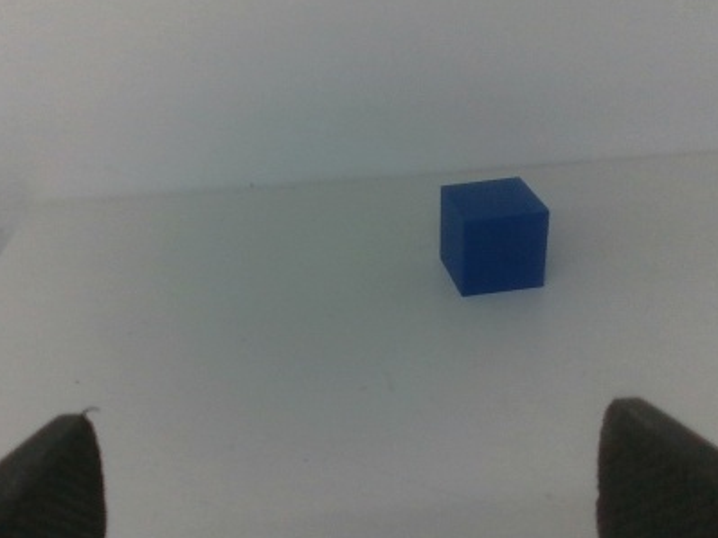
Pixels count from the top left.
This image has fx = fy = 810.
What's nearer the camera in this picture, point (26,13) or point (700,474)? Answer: point (700,474)
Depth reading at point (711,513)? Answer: 3.6 inches
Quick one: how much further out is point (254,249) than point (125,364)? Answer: 4.3 inches
